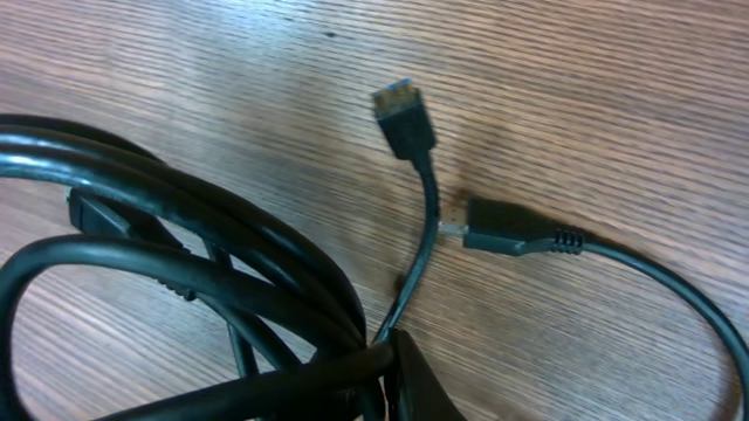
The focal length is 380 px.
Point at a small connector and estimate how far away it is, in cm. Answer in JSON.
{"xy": [500, 228], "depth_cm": 14.0}
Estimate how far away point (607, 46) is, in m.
0.129
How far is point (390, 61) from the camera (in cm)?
15.3
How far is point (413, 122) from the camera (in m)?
0.107
